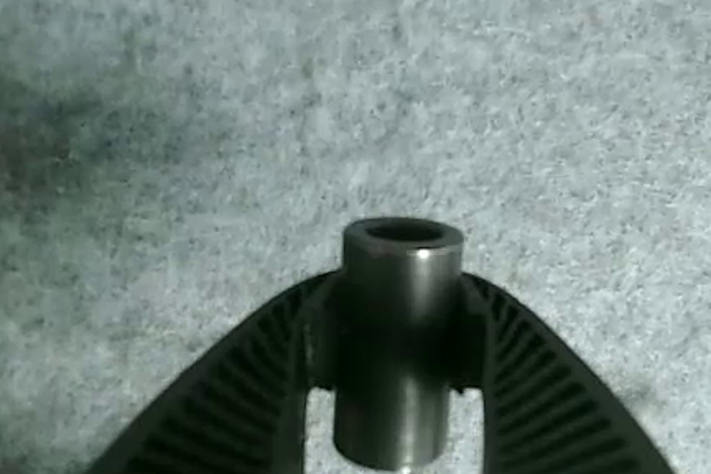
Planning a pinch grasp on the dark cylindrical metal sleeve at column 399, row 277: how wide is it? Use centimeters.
1.7
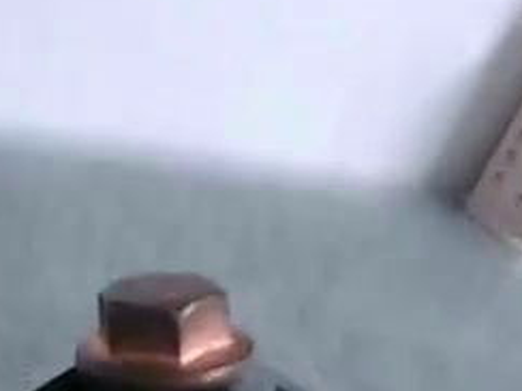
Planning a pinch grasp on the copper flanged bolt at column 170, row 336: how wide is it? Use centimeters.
1.8
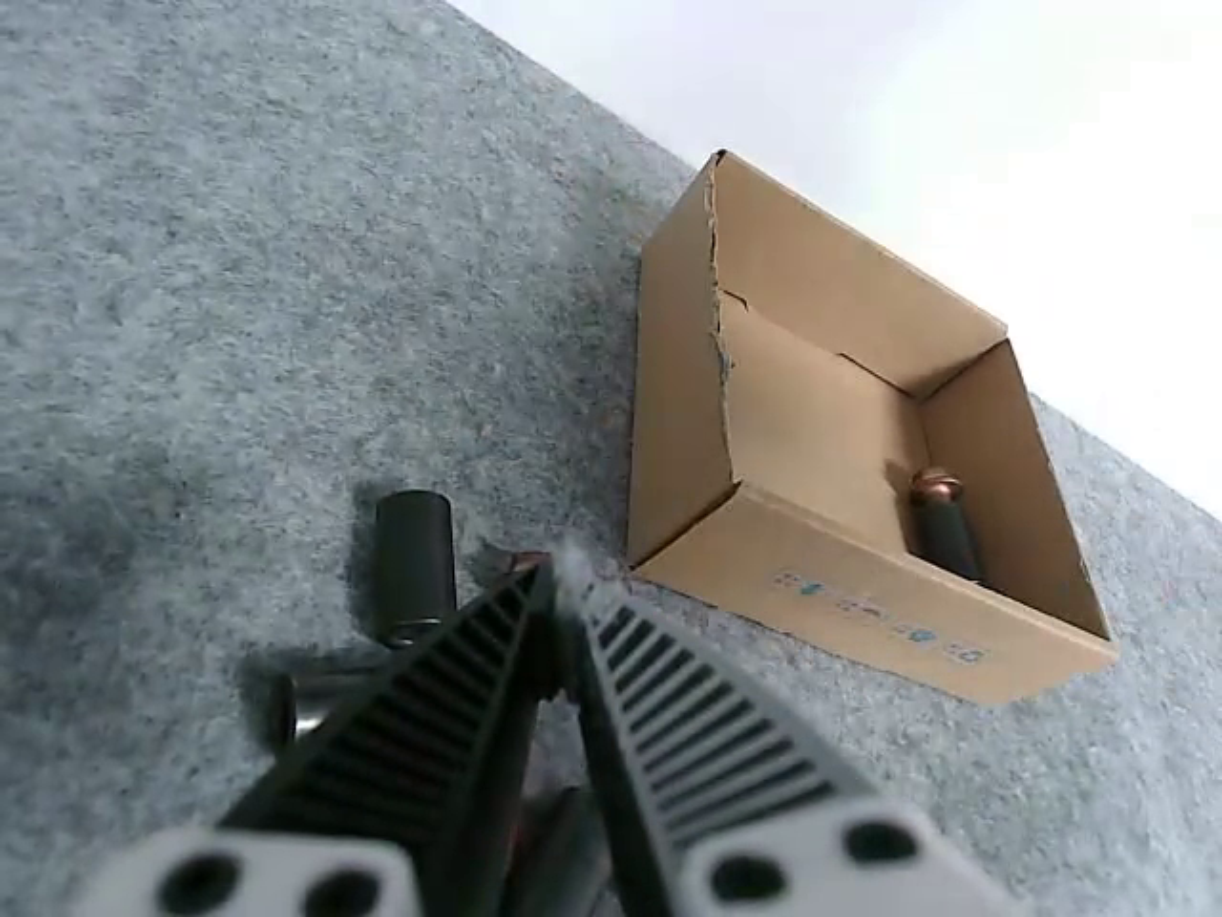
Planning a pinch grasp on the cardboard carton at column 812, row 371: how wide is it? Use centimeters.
17.9
